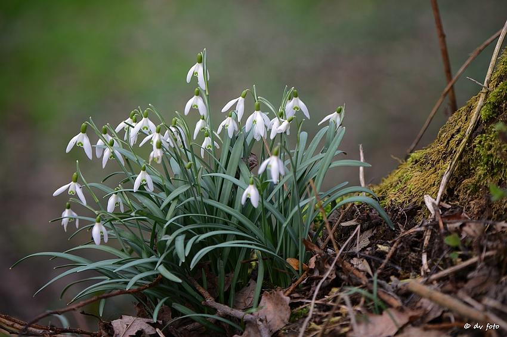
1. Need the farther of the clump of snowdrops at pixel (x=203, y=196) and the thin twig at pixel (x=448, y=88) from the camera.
The more distant is the thin twig.
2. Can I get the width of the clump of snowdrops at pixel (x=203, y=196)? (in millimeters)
Around 222 mm, I'd say.
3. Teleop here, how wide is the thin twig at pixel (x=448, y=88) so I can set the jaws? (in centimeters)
0.4 cm wide.
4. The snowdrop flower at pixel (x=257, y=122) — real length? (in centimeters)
2.3 cm end to end.
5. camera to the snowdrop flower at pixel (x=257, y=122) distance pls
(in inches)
Close to 10.9 in.
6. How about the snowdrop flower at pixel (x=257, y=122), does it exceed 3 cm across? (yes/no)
No.
